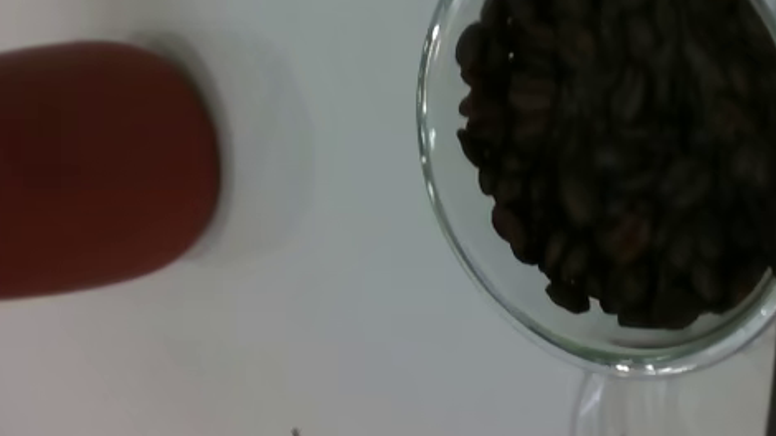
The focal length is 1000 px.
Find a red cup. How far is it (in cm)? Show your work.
Pixel: (91, 136)
Opposite edges: (94, 43), (94, 286)
Apparent span = 286 - 43 = 243 px
Real span ~ 9.0 cm
Depth = focal length * real span / apparent span = 1000 * 9.0 / 243 = 37.0 cm
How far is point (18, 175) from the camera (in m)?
0.32
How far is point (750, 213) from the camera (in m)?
0.17
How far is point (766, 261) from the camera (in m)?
0.17
